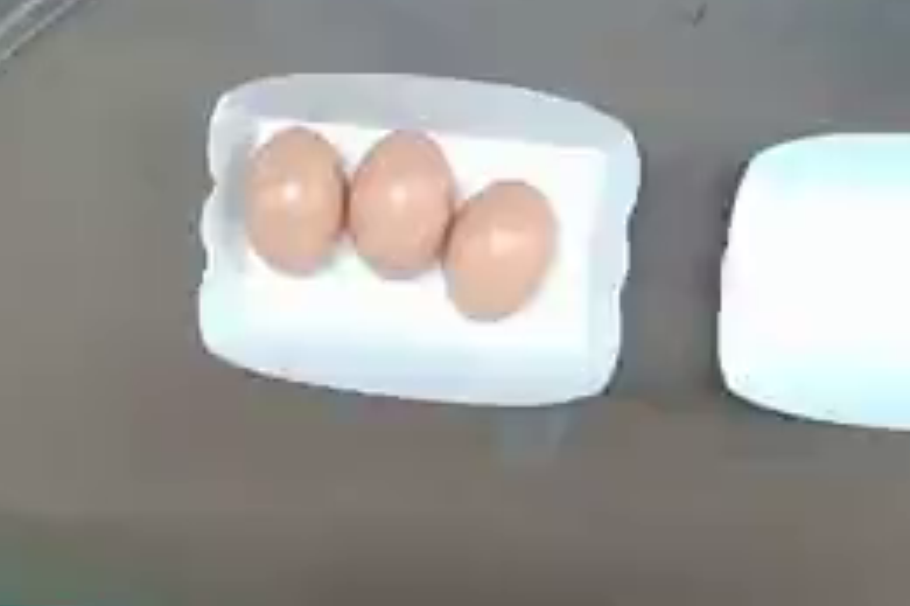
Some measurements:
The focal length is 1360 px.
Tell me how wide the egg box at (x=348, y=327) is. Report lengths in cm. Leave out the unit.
17.2
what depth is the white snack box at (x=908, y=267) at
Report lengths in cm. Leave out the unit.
53.9
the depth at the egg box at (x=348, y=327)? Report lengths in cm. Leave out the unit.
55.9
